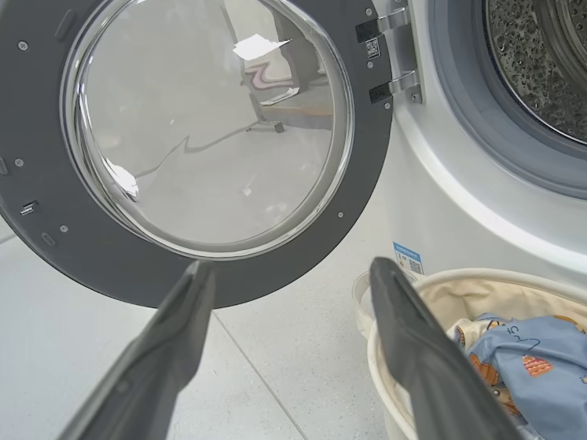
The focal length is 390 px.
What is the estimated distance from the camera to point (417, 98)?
52.7 cm

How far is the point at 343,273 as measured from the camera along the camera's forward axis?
38.49 inches

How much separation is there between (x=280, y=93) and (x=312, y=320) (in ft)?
1.819

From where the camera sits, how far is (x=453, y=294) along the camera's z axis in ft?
1.776

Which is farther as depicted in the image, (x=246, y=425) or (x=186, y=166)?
(x=246, y=425)

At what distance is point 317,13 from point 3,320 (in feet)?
4.563

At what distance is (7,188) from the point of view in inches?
14.54

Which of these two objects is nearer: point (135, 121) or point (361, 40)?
point (135, 121)

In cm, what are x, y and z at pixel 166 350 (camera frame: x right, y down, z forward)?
(-2.5, 2.6, 7.7)

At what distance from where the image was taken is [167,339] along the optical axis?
0.079m

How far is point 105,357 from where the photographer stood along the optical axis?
36.99 inches

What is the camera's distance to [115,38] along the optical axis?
1.202 ft

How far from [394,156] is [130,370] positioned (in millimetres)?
586

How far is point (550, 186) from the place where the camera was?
1.404 ft

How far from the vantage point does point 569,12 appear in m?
0.616

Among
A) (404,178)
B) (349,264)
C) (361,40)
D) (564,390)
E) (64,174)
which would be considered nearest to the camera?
(564,390)

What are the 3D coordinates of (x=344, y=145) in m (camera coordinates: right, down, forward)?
(0.064, -0.095, 0.498)

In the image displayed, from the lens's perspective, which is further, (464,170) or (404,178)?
(404,178)

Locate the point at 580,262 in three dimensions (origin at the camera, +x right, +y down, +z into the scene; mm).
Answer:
(322, 48, 432)

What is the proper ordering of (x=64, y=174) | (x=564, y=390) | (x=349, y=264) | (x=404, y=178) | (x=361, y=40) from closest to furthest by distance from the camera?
(x=564, y=390), (x=64, y=174), (x=361, y=40), (x=404, y=178), (x=349, y=264)

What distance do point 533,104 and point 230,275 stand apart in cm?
44.6

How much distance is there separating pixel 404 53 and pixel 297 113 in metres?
0.170

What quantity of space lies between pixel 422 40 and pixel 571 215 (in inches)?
10.55
